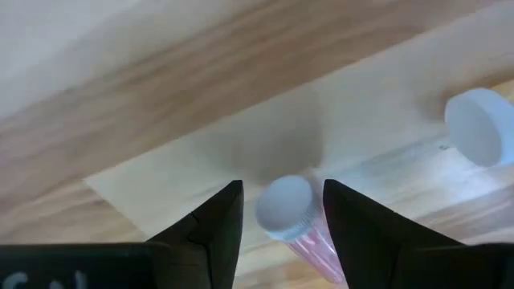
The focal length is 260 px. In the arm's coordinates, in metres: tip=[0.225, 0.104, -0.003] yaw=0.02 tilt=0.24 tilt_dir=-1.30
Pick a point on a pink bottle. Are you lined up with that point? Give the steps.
Pink bottle: pixel (299, 226)
Spot straight below the gripper: (283, 192)
Error right in the image ≈ 0.004 m
Error up in the image ≈ -0.004 m
Image right, in the arm's axes = (cos(yaw), sin(yaw)) = (cos(0.02), sin(0.02)) = (1.000, 0.020)
Image up, in the arm's axes = (-sin(yaw), cos(yaw)) = (-0.020, 1.000)
Move = error right × image right + error up × image up = 0.004 × (1.000, 0.020) + (-0.004) × (-0.020, 1.000) = (0.004, -0.004) m
Goal = tip + move = (0.225, 0.104) + (0.004, -0.004) = (0.229, 0.100) m
Length of the move = √(0.004² + (-0.004)²) = 0.006 m
Lined up (within 0.02 m)? 0.006 < 0.02, so yes
